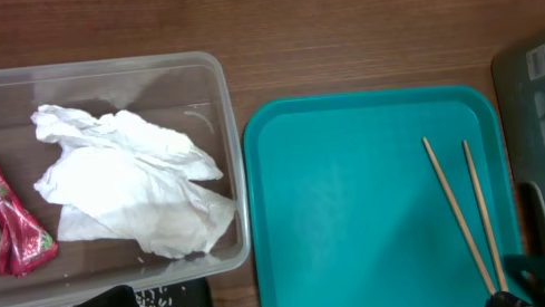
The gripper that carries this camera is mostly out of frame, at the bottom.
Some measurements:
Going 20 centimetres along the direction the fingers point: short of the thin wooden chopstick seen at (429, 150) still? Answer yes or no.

Yes

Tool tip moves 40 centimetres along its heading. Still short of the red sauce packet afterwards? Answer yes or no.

No

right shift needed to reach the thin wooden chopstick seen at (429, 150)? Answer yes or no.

Yes

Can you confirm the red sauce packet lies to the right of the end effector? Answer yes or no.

No

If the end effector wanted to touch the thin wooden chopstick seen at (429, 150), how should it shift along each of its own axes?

13.9 centimetres right, 8.9 centimetres down and 33.3 centimetres forward

